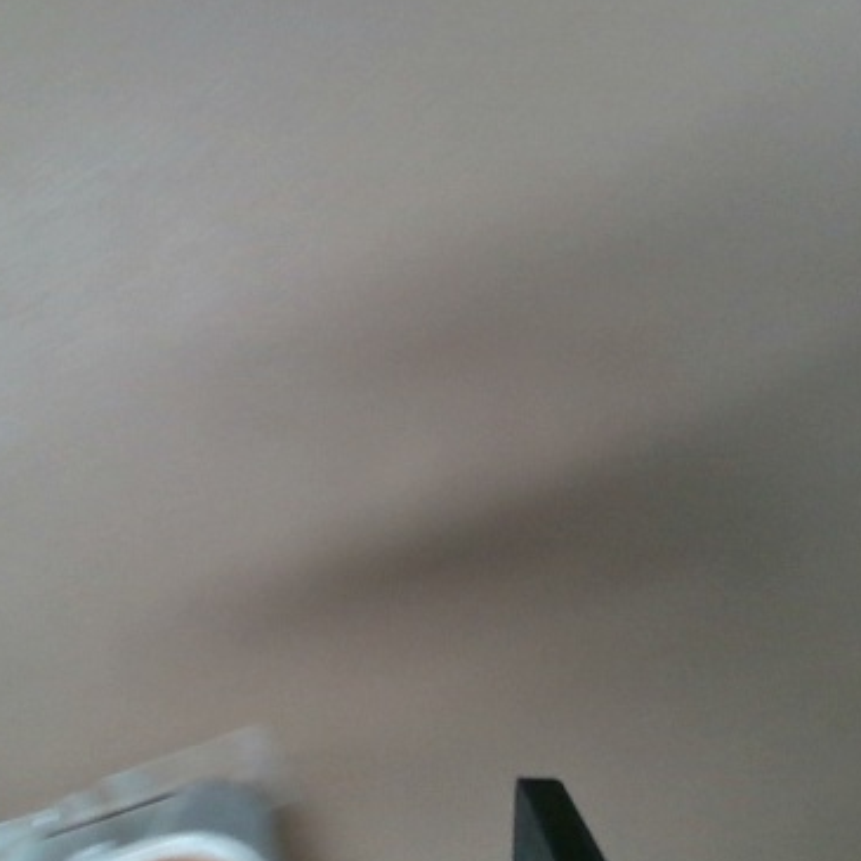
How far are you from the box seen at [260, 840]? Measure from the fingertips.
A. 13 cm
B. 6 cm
A. 13 cm
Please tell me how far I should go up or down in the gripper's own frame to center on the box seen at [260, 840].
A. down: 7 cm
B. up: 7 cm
A. down: 7 cm
